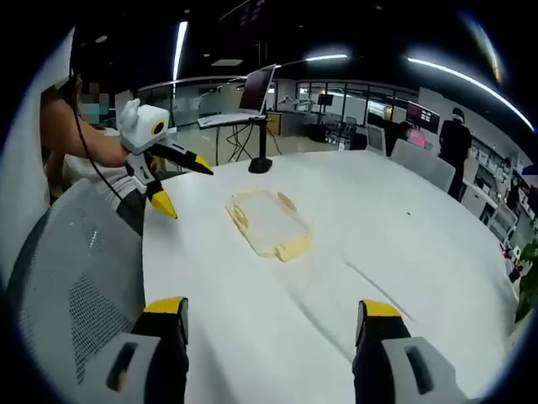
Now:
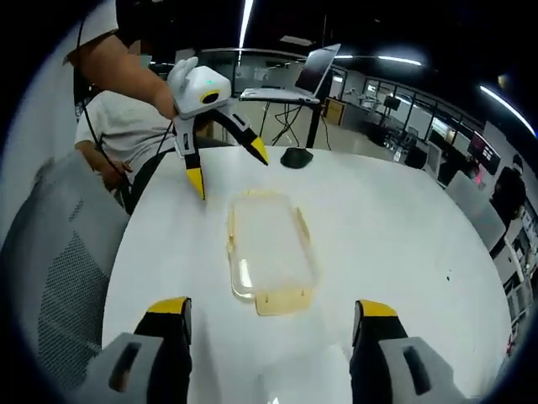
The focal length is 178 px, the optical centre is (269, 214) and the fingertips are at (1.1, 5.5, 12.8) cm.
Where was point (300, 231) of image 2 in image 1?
[285, 207]
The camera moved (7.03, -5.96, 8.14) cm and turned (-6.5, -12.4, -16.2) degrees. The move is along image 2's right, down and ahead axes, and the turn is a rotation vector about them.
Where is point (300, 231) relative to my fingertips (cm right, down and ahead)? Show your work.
In image 1: (285, 207)
Lens distortion: small
Without the rotation = (285, 207) rotated by (6.5, 12.4, 16.2) degrees = (329, 197)
Disparity in y = 197 - 231 = -34 px
Pixels from centre = 197 - 214 = -17 px
Depth = (focal length × move down - pixels from centre × move ahead) / disparity = (178 × (-5.96) - (-17) × 8.14) / (-34) = (-1060.88 - (-138.38)) / (-34) = -922.5 / (-34) = 27.1 cm
Right of the camera = (x - centre x) × depth / focal length = (300 - 269) × 27.1 / 178 = 4.7 cm
Down from the camera = (y - centre y) × depth / focal length = (231 - 214) × 27.1 / 178 = 2.6 cm
From the fingertips = (right, down, depth) - fingertips = (4.7, 2.6, 27.1) - (1.1, 5.5, 12.8) = (3.6, -2.9, 14.3) cm
Is that point where the fingertips would close? no
